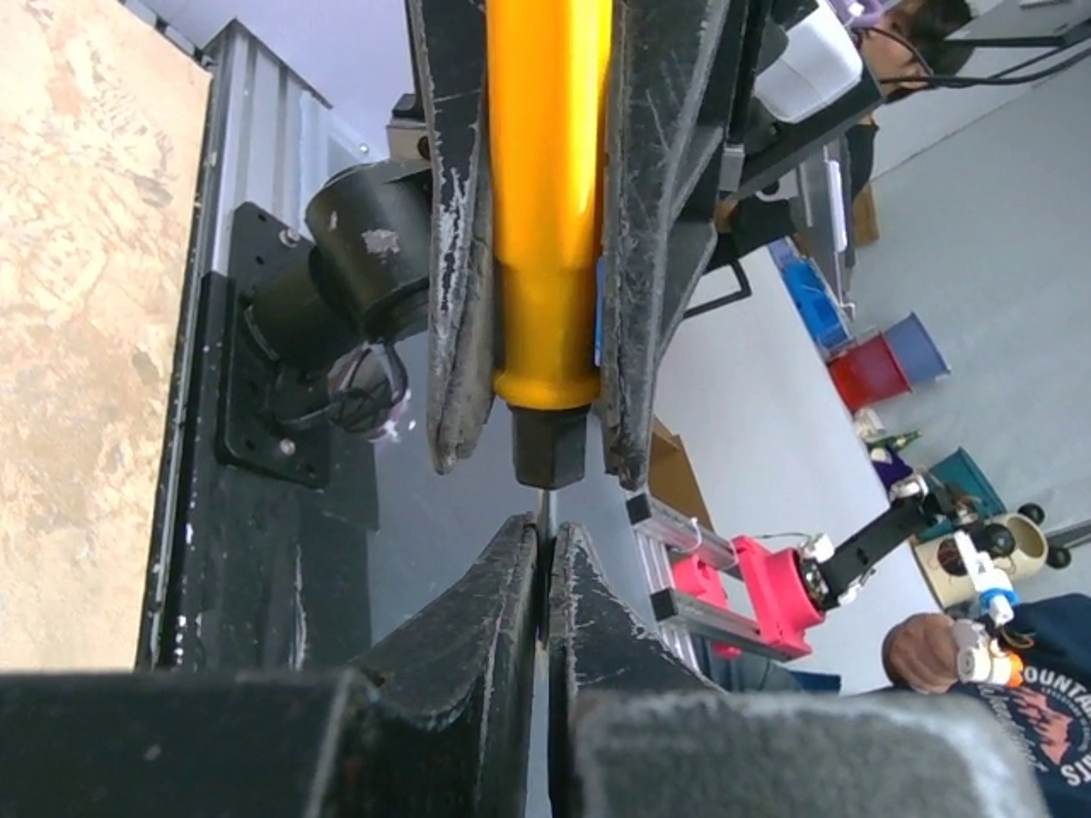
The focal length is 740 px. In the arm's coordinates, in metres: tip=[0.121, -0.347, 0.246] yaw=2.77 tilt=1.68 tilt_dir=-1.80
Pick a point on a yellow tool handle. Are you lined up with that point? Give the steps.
Yellow tool handle: at (548, 34)
Where the gripper would land, going straight down: below the image
Offset right in the image ≈ -0.071 m
Offset up in the image ≈ 0.006 m
Image right, in the arm's axes = (cos(yaw), sin(yaw)) = (cos(2.77), sin(2.77)) = (-0.932, 0.363)
Image up, in the arm's axes = (-sin(yaw), cos(yaw)) = (-0.363, -0.932)
Move = offset right × image right + offset up × image up = -0.071 × (-0.932, 0.363) + 0.006 × (-0.363, -0.932) = (0.064, -0.031) m
New position = tip + move = (0.121, -0.347) + (0.064, -0.031) = (0.185, -0.378) m
Distance to move = √(0.064² + (-0.031)²) = 0.071 m
Lined up (within 0.02 m)? 0.071 ≥ 0.02, so no
